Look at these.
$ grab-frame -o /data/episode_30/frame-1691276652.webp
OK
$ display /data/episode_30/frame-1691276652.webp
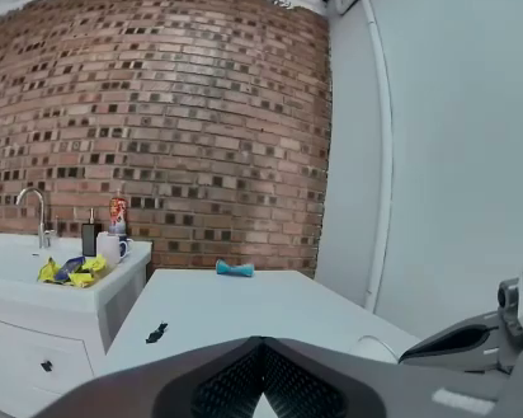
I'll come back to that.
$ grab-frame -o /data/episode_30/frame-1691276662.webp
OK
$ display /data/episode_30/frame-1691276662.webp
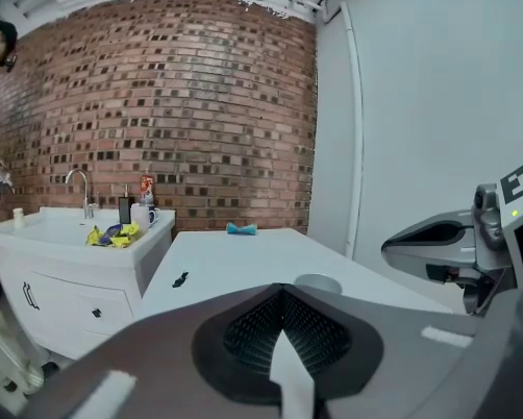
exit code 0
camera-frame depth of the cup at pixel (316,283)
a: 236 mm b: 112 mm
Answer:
a
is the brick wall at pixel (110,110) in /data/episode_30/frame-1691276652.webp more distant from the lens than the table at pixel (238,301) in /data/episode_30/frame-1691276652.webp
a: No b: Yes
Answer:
b
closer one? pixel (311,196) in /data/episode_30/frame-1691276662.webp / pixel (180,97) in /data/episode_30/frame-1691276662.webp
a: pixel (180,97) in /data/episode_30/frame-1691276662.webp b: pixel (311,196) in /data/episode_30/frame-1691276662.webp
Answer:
a
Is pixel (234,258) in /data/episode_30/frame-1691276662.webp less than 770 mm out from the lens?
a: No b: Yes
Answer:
b
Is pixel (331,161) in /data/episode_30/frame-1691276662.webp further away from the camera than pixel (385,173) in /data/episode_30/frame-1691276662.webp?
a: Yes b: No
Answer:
a
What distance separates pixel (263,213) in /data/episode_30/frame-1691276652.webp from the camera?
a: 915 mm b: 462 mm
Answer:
a
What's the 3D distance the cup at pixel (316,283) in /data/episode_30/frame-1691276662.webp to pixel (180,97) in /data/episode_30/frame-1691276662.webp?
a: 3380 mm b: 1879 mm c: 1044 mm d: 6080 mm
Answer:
c
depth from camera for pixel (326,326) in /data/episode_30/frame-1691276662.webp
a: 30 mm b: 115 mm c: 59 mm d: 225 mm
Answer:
c
